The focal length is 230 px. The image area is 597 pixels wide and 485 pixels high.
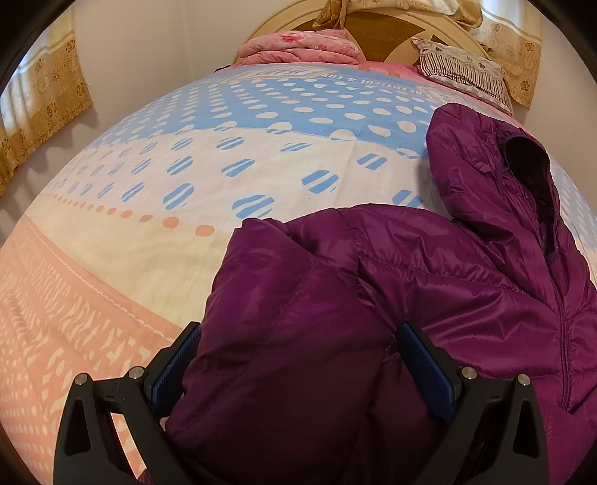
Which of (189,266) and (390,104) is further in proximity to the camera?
(390,104)

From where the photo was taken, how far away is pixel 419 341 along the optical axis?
7.9cm

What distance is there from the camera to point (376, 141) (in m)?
0.220

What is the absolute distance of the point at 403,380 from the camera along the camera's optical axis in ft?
0.261

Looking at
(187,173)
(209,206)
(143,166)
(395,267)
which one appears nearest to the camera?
(395,267)

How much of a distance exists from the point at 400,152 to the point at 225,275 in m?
0.220

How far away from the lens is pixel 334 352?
6.9 centimetres

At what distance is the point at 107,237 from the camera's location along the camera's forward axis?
0.497 ft

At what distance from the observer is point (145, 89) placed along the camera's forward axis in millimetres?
1030

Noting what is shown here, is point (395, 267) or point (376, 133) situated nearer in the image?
point (395, 267)

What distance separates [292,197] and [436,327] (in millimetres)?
125

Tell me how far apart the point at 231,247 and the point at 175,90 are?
2.932 feet

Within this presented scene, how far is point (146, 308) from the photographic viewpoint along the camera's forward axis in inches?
4.53

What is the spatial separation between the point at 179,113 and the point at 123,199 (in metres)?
0.274

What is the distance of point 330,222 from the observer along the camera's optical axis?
106mm

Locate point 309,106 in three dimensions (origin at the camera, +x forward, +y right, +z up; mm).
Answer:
(293, 13, 227)

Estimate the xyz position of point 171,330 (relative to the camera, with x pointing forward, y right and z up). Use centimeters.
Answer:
(10.8, -7.2, -4.1)

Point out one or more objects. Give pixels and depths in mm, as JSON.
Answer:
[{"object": "bedspread", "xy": [156, 238], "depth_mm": 146}]
